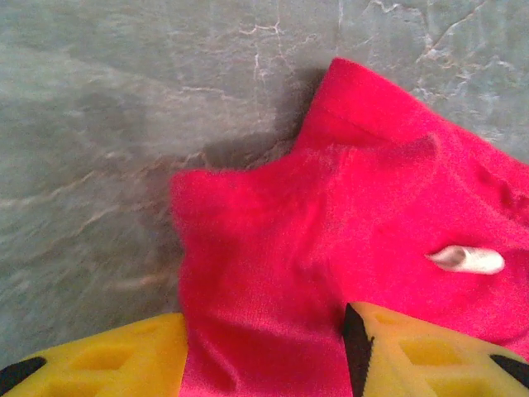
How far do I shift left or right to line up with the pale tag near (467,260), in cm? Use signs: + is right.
8.4
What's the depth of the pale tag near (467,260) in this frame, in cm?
13.3
